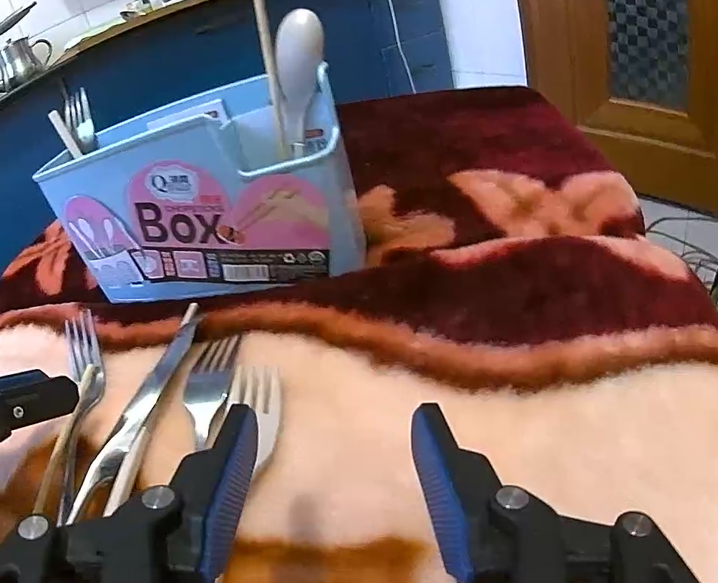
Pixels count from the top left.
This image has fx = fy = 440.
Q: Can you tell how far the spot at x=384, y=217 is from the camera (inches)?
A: About 11.2 in
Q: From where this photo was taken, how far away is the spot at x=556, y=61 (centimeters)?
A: About 110.9 cm
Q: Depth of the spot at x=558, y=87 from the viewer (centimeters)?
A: About 116.2 cm
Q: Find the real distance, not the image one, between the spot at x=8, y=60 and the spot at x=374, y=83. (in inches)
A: About 40.4 in
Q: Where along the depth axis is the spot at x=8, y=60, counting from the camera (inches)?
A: About 28.7 in
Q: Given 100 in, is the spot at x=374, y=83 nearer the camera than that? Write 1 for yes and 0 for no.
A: 1
